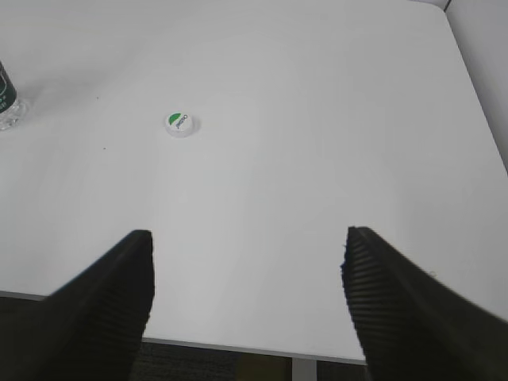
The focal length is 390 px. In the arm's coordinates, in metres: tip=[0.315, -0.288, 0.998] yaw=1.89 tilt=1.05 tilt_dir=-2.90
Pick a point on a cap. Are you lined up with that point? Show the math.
Cap: at (180, 123)
Spot straight below the gripper: (207, 379)
Gap right in the image: about -0.046 m
Gap up in the image: about 0.263 m
Image right, in the arm's axes = (cos(yaw), sin(yaw)) = (cos(1.89), sin(1.89)) = (-0.314, 0.949)
Image up, in the arm's axes = (-sin(yaw), cos(yaw)) = (-0.949, -0.314)
Move = gap right * image right + gap up * image up = -0.046 * (-0.314, 0.949) + 0.263 * (-0.949, -0.314) = (-0.235, -0.126) m
New position = tip + move = (0.315, -0.288) + (-0.235, -0.126) = (0.080, -0.414) m
Distance to move = sqrt((-0.235)^2 + (-0.126)^2) = 0.267 m
Lined up (within 0.02 m)? 0.267 >= 0.02, so no
